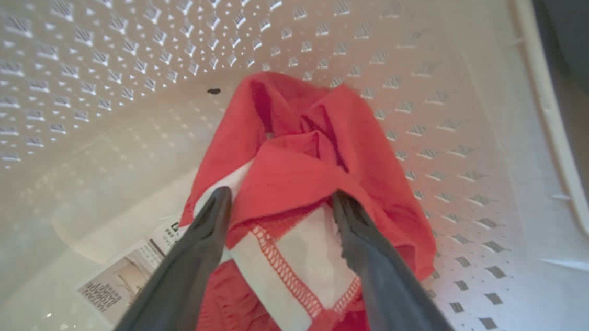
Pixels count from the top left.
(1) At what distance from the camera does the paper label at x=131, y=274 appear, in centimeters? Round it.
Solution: Approximately 15 cm.
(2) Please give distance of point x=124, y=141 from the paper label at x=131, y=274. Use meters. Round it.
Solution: Approximately 0.08 m.
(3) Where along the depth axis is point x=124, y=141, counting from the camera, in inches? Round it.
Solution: Approximately 6 in.
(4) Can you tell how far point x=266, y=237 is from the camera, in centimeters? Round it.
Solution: Approximately 10 cm.
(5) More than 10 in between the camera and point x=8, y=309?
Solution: No.
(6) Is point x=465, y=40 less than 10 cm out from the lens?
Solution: Yes.
